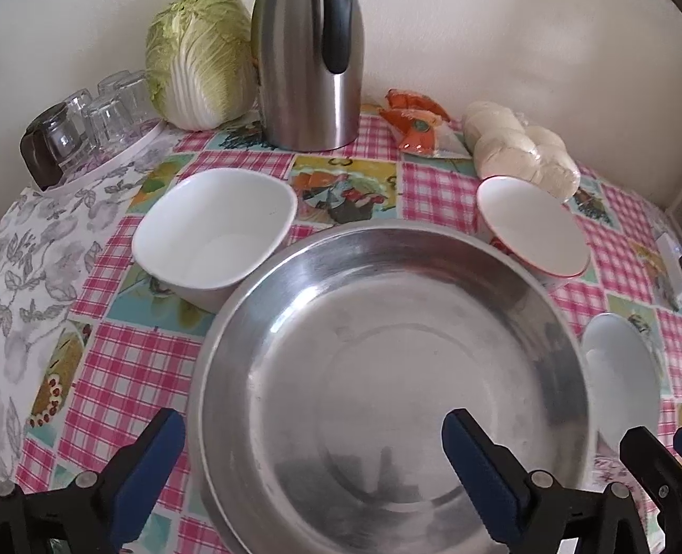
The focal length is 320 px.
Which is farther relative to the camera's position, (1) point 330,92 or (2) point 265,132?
(2) point 265,132

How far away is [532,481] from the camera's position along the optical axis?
60mm

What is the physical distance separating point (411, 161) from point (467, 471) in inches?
13.64

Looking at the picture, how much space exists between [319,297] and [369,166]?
0.665 feet

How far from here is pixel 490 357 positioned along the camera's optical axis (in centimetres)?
18.7

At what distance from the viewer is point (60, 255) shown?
0.261 m

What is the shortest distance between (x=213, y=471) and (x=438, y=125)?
398mm

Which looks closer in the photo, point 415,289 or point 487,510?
point 487,510

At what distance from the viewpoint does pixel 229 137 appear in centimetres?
38.7

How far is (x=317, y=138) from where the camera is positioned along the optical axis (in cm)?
35.6

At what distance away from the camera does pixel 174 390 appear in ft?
0.636

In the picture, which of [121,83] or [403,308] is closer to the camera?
[403,308]

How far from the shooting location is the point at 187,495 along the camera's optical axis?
0.152 metres

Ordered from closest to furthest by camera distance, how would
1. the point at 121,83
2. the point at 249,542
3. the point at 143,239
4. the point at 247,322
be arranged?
the point at 249,542 < the point at 247,322 < the point at 143,239 < the point at 121,83

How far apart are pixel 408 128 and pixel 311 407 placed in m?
0.321

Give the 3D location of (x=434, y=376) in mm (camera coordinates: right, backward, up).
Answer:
(58, -185, -59)

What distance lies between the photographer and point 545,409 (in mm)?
166

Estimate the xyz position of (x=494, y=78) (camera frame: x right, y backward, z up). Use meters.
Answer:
(0.257, -0.416, 0.336)

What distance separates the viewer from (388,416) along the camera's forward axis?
0.170 m

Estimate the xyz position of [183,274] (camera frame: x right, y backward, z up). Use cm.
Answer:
(-13.1, -24.6, 0.5)

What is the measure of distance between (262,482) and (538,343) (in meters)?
0.191

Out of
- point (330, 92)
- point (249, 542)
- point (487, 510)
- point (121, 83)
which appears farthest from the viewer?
point (121, 83)

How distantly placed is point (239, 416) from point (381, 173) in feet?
0.929
